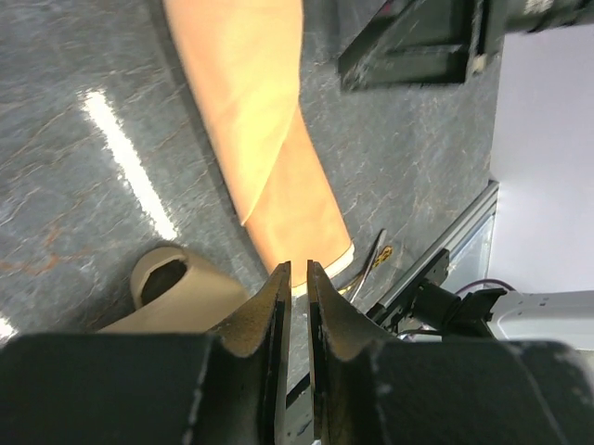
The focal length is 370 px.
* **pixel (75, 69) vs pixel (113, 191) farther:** Pixel (113, 191).
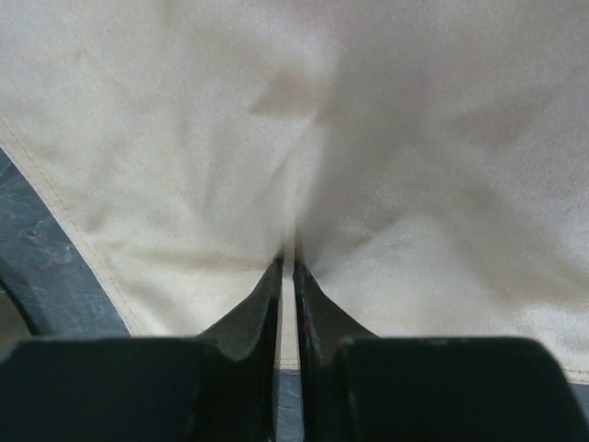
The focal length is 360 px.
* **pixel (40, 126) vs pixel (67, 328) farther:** Pixel (67, 328).
